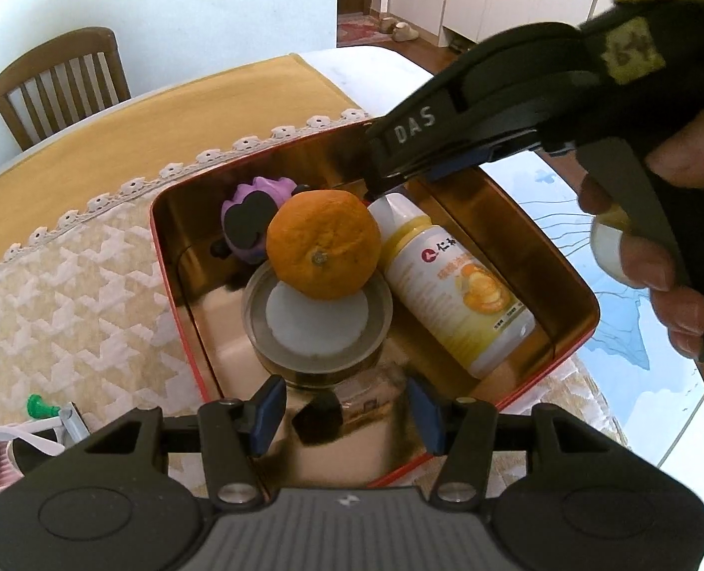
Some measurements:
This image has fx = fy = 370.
Which is further into the scene, the purple toy at pixel [252, 216] or the spot at [354, 519]?
purple toy at pixel [252, 216]
42 cm: is the spot at [651, 437] farther than that from the camera? Answer yes or no.
no
How far off is the white lid at pixel [319, 324] from whoever took this picture? Use cm.
18.5
Find which of the spot at [608, 358] and the yellow-and-white bottle at pixel [456, 281] lies farther from the camera.
spot at [608, 358]
how much farther is the spot at [188, 262] compared to the spot at [465, 365]
Use cm.
4.8
Distance of the spot at [323, 109] from the lens? Use cm.
33.6
